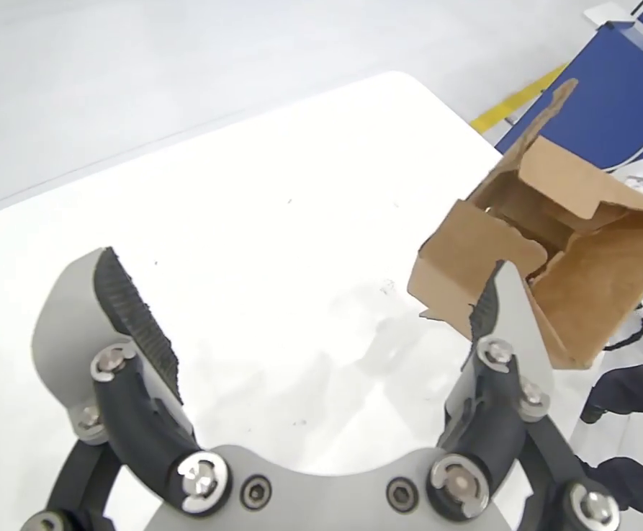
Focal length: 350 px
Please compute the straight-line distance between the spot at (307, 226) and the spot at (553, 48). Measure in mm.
3864 millimeters

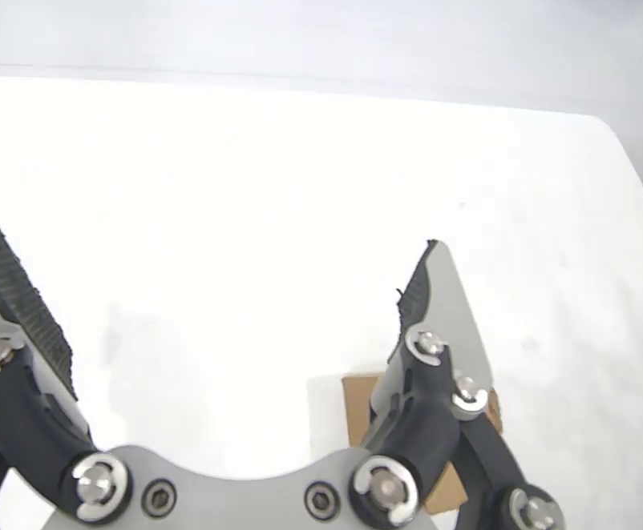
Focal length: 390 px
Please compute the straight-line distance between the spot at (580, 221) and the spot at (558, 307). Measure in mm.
154 millimeters

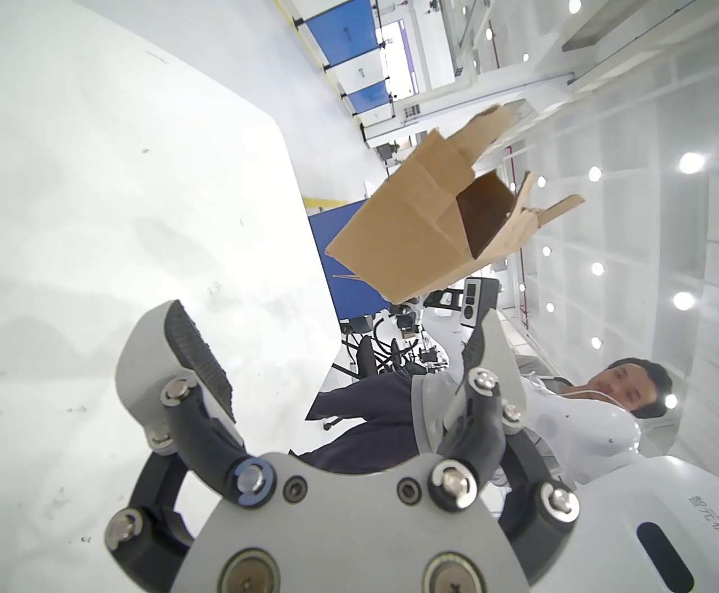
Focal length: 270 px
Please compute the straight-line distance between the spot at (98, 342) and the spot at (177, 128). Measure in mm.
282 millimeters

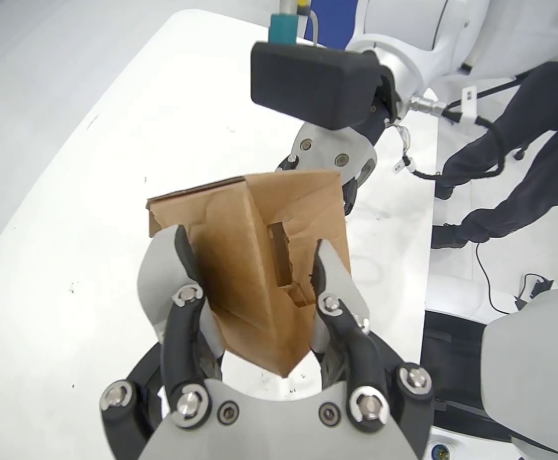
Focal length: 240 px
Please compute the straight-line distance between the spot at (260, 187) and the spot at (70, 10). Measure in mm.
2484 millimeters

